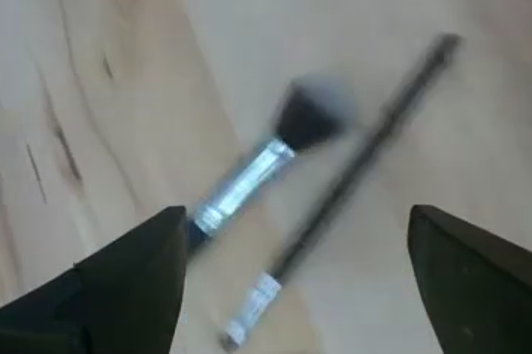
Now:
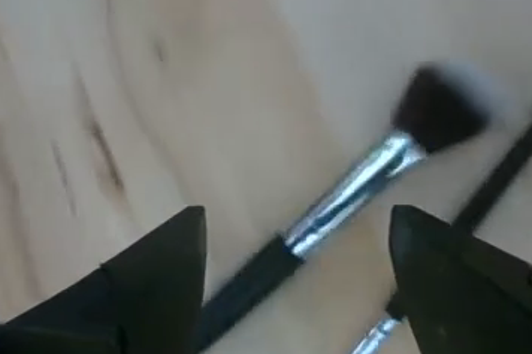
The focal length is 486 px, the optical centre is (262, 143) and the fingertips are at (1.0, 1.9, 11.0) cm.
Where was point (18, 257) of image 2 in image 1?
[4, 241]
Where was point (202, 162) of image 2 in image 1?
[139, 159]
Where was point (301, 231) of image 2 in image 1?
[209, 213]
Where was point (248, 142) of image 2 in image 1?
[172, 143]
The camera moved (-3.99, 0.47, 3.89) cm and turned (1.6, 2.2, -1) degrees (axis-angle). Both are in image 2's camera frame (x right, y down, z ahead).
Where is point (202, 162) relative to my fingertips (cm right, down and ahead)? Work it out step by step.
Match in image 1: (139, 159)
Lens distortion: small
Corrected for the turn = (139, 159) rotated by (-1.6, -2.2, 1) degrees = (118, 171)
Parallax in x = 118 - 202 = -84 px
Pixels from centre = 118 - 262 = -144 px
Depth = (focal length · move right - pixels from centre · move ahead) / parallax = (486 · (-3.99) - (-144) · 3.89) / (-84) = (-1939.14 - (-560.16)) / (-84) = -1378.98 / (-84) = 16.4 cm
Right of the camera = (x - centre x) · depth / focal length = (202 - 262) · 16.4 / 486 = -2.0 cm
Down from the camera = (y - centre y) · depth / focal length = (162 - 143) · 16.4 / 486 = 0.6 cm
From the fingertips = (right, down, depth) - fingertips = (-2.0, 0.6, 16.4) - (1.0, 1.9, 11.0) = (-3.0, -1.3, 5.4) cm
Between the fingers? no
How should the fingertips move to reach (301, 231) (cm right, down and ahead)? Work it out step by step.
Match in image 1: (209, 213)
Lens distortion: small
Corrected for the turn = (209, 213) rotated by (-1.6, -2.2, 1) degrees = (188, 226)
Parallax in x = 188 - 301 = -113 px
Pixels from centre = 188 - 262 = -74 px
Depth = (focal length · move right - pixels from centre · move ahead) / parallax = (486 · (-3.99) - (-74) · 3.89) / (-113) = (-1939.14 - (-287.86)) / (-113) = -1651.28 / (-113) = 14.6 cm
Right of the camera = (x - centre x) · depth / focal length = (301 - 262) · 14.6 / 486 = 1.2 cm
Down from the camera = (y - centre y) · depth / focal length = (231 - 143) · 14.6 / 486 = 2.6 cm
From the fingertips = (right, down, depth) - fingertips = (1.2, 2.6, 14.6) - (1.0, 1.9, 11.0) = (0.2, 0.7, 3.6) cm
Between the fingers? no
